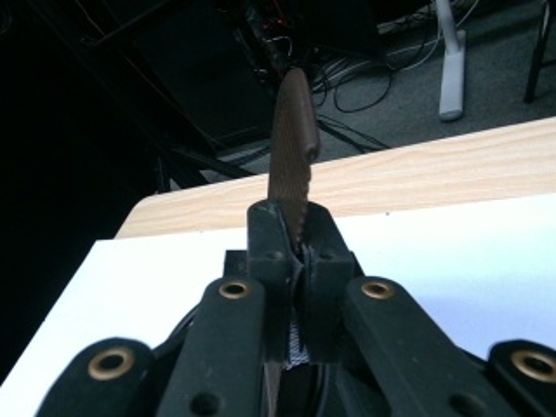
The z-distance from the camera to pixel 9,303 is 102.8cm.
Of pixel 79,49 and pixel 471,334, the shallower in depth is pixel 471,334.
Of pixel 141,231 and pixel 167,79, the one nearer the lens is pixel 141,231.
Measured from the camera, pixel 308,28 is 182.9cm away.
